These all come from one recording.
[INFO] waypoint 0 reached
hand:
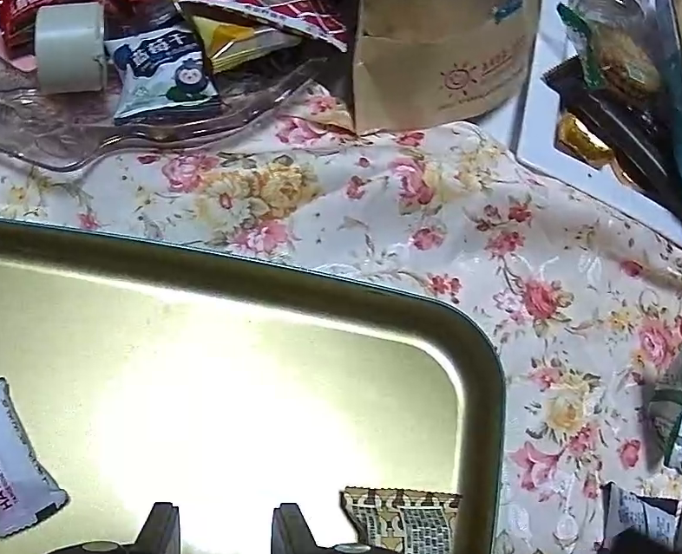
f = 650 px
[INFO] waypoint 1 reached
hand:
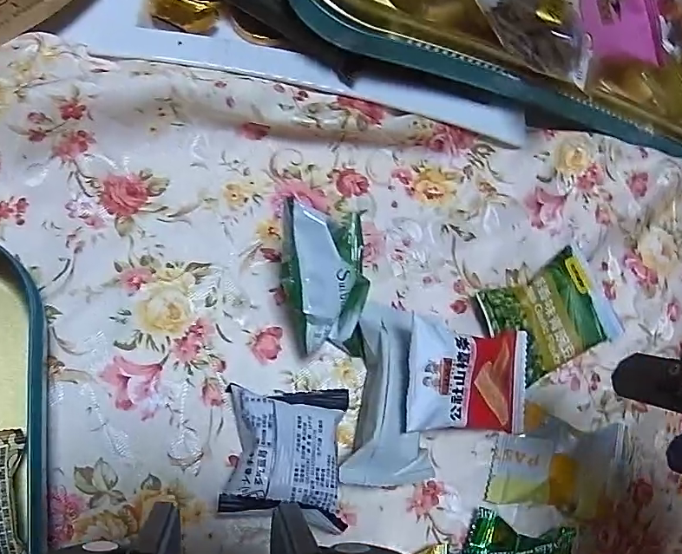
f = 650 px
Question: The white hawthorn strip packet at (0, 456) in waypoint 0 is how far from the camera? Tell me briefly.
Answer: Close to 23.1 centimeters.

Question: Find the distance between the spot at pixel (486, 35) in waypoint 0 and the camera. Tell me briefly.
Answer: Roughly 31.7 centimeters from the viewpoint.

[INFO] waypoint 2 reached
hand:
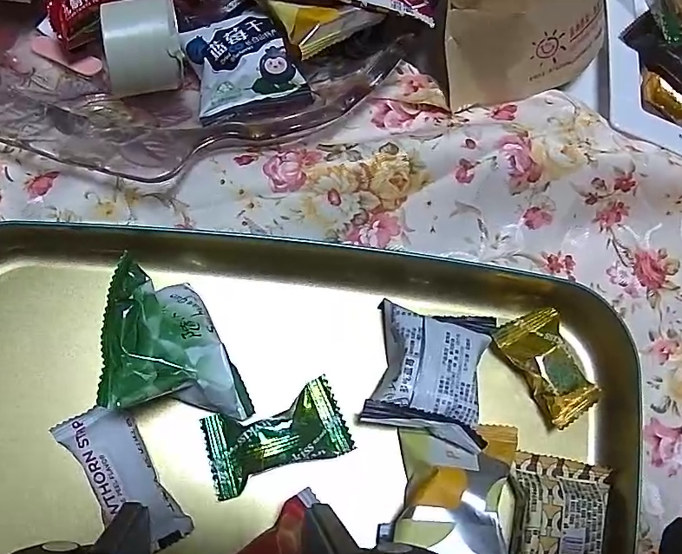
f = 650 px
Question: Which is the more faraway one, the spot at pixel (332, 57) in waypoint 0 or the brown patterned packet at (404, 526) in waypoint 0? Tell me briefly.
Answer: Farther: the spot at pixel (332, 57) in waypoint 0

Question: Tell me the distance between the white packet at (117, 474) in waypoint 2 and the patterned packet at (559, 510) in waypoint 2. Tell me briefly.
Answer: Approximately 17.9 centimeters.

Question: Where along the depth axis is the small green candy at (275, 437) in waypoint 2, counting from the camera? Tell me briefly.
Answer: Looks like 25.1 centimeters.

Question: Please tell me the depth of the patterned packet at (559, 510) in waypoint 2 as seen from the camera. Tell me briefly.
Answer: Maybe 24.3 centimeters.

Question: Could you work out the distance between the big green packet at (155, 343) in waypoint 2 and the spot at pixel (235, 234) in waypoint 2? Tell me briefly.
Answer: About 5.5 centimeters.

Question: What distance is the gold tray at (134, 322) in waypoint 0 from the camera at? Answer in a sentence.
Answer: I'd say 27.7 centimeters.

